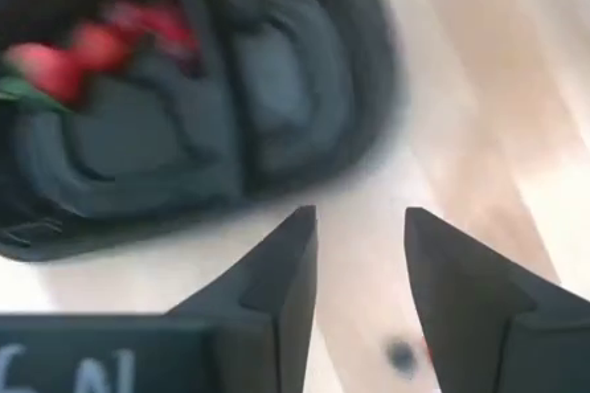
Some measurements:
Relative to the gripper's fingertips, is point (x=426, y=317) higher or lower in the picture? lower
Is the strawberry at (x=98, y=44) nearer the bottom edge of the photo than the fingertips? no
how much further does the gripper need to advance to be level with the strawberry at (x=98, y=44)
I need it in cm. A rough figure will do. 16 cm
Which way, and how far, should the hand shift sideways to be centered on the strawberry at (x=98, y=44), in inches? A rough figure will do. left by 6 in
